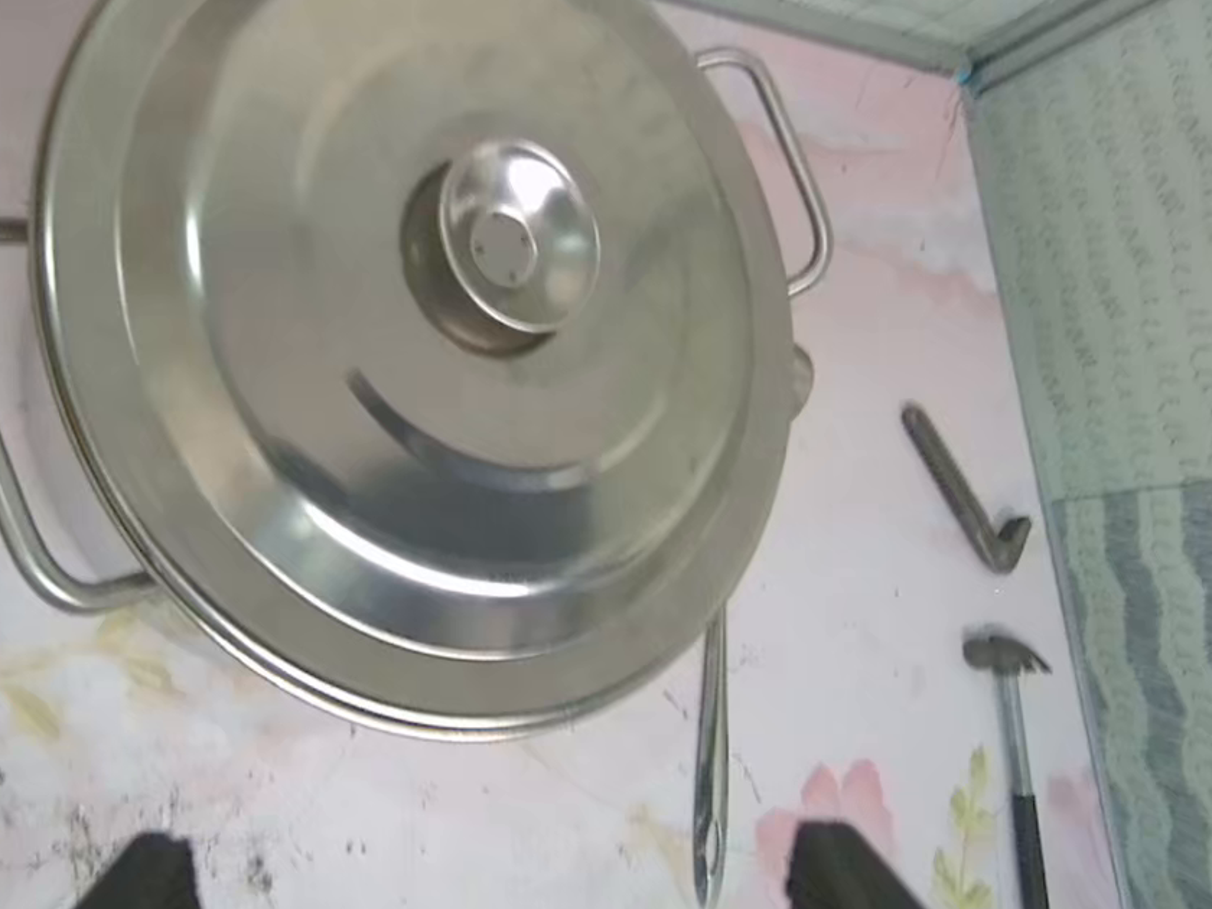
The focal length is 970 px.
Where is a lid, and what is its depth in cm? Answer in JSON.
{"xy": [413, 326], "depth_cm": 27.8}
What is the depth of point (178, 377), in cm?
25.3
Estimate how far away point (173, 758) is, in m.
0.389
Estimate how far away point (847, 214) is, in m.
0.669
